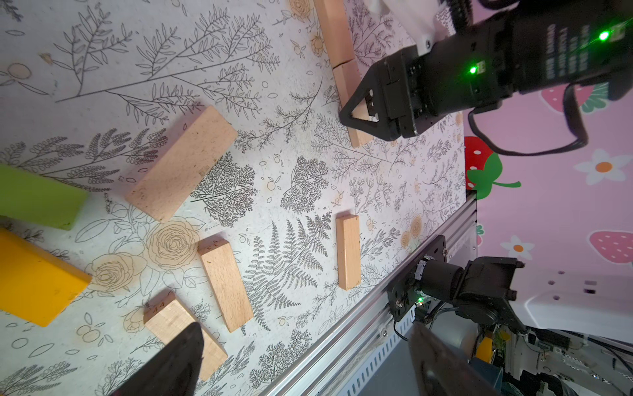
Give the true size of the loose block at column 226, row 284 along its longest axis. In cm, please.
8.2cm.
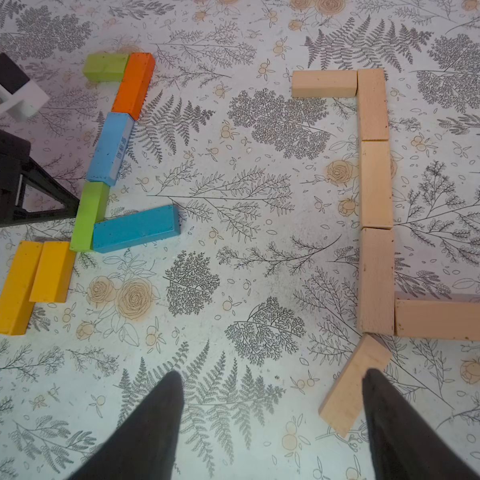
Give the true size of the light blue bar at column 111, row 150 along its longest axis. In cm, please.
8.7cm.
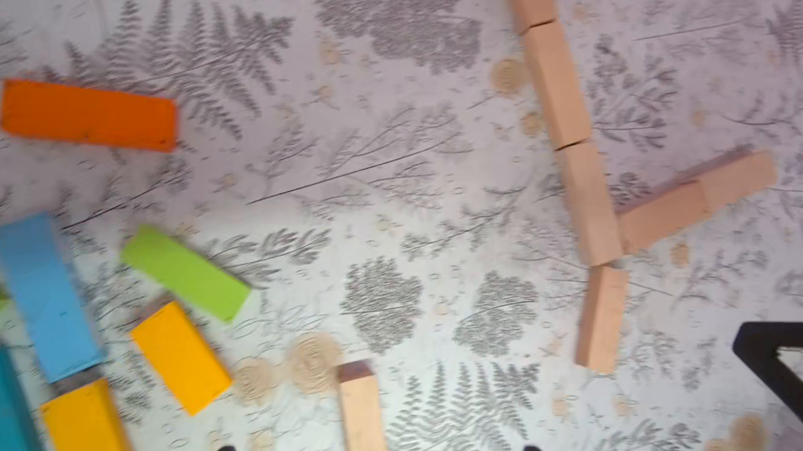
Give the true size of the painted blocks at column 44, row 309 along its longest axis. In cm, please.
8.6cm.
